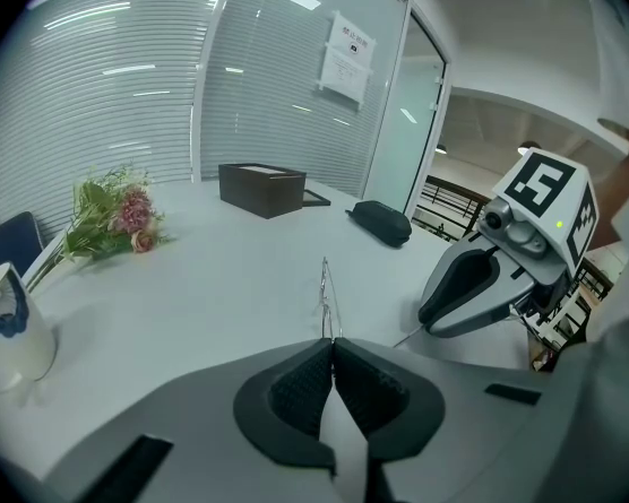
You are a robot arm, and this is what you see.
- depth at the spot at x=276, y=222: 35.9 centimetres.
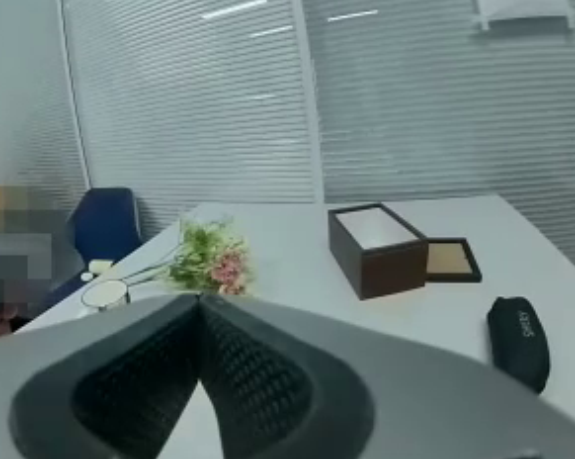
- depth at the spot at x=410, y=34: 77.3 centimetres.
